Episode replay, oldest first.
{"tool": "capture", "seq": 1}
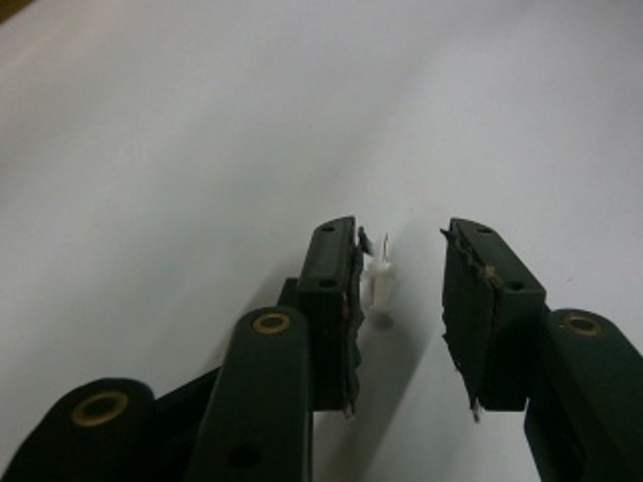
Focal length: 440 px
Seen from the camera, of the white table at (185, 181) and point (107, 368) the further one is the white table at (185, 181).
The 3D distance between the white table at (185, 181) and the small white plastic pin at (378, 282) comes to 66 mm.
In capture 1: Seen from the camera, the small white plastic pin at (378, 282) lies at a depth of 125 mm.
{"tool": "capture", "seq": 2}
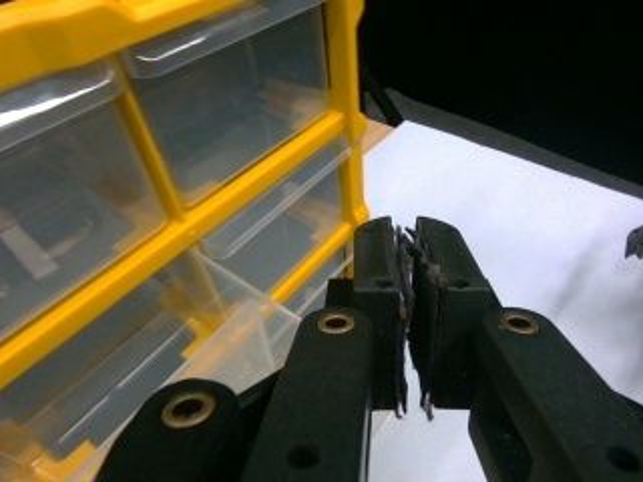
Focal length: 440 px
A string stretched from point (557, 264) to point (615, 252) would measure 70 mm.
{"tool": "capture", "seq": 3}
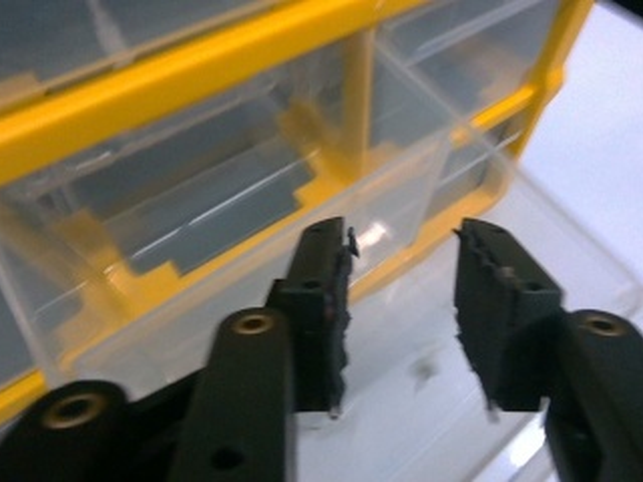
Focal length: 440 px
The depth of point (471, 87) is 204 mm.
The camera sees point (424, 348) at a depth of 286 mm.
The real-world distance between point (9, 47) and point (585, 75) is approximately 478 mm.
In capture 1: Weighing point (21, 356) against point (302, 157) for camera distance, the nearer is point (21, 356).
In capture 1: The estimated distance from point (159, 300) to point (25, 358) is 33 mm.
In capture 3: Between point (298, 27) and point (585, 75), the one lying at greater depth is point (585, 75).
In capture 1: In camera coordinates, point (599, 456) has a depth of 48 mm.
